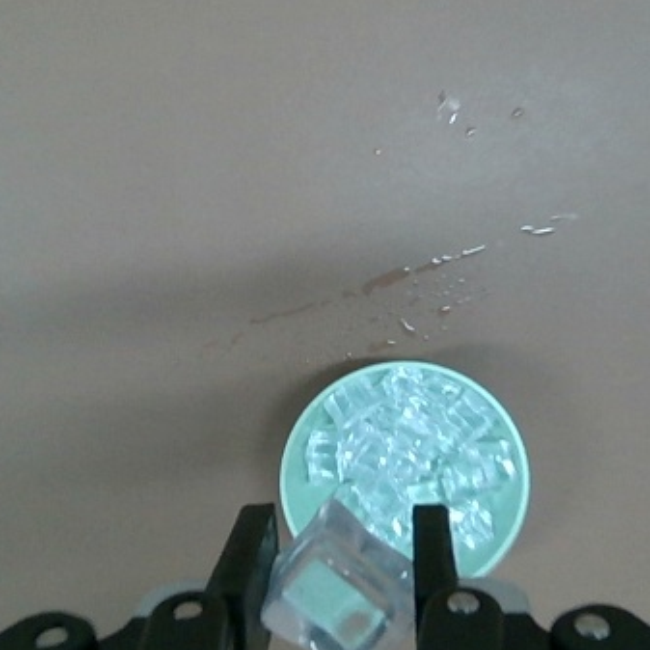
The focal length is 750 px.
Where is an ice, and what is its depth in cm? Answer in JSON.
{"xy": [338, 598], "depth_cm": 14.6}
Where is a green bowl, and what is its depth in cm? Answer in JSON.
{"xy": [303, 496], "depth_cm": 40.9}
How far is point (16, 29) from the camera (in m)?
0.427
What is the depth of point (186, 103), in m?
0.431
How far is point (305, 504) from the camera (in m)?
0.411
